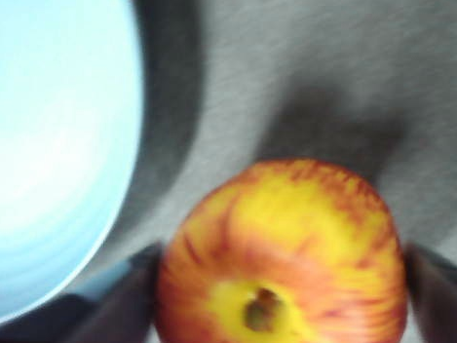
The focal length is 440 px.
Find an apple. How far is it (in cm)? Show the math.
Position in the image: (282, 274)
Edge pixels: (158, 281), (404, 281)
Size in pixels = 404 - 158 = 246 px
Physical size: about 6.1 cm
Depth = focal length * physical size / size in pixels = 440 * 6.1 / 246 = 10.9 cm
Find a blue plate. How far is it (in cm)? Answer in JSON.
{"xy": [55, 111], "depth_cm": 16.3}
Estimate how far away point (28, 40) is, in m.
0.158
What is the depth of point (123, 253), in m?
0.180
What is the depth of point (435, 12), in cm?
14.3
